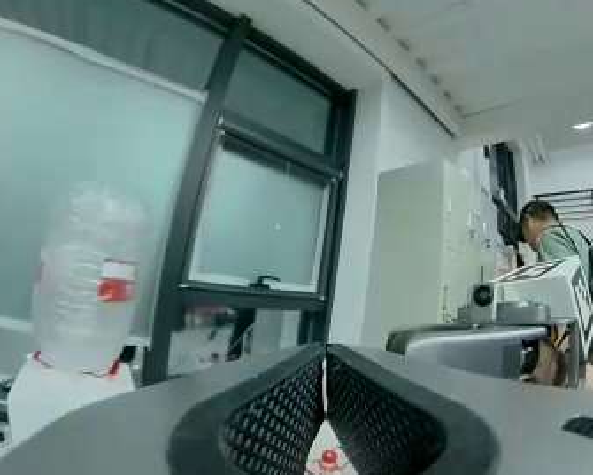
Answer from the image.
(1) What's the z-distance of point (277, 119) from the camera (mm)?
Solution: about 1622mm
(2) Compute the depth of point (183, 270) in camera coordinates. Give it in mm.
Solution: about 1162mm
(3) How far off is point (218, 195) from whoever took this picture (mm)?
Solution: about 1334mm
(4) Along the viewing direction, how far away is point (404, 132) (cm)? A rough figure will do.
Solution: about 175cm
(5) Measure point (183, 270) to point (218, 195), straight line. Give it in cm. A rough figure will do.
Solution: about 41cm
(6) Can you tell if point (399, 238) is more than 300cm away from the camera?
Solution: no
